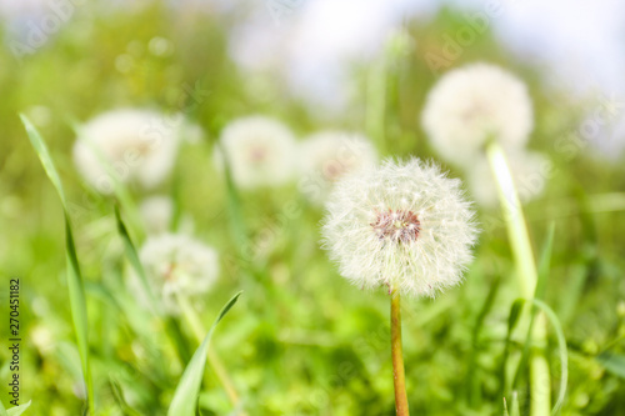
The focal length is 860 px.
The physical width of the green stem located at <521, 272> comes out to 0.7 cm.
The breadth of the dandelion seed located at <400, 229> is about 4.4 cm.
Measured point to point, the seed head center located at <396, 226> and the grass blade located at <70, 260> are 10.1 cm apart.
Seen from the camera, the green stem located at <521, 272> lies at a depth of 33.9 cm.
